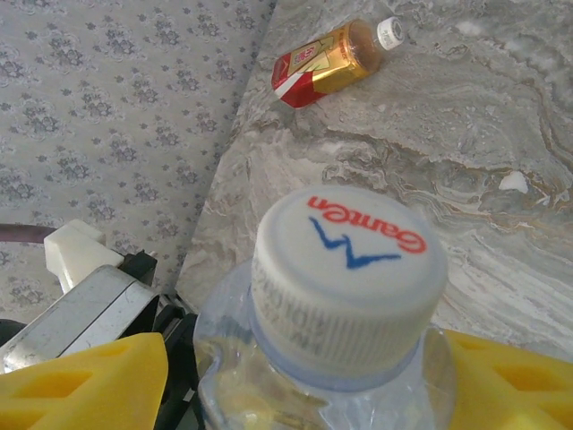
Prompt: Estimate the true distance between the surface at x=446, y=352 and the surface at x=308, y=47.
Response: Roughly 441mm in a straight line.

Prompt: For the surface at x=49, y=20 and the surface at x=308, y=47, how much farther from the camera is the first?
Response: About 88mm further away.

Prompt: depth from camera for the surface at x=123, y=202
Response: The surface at x=123, y=202 sits about 651mm away.

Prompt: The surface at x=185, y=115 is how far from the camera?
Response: 690mm.

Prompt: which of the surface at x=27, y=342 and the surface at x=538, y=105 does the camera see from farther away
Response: The surface at x=538, y=105 is deeper.

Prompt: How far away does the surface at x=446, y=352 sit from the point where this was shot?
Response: 78mm from the camera.

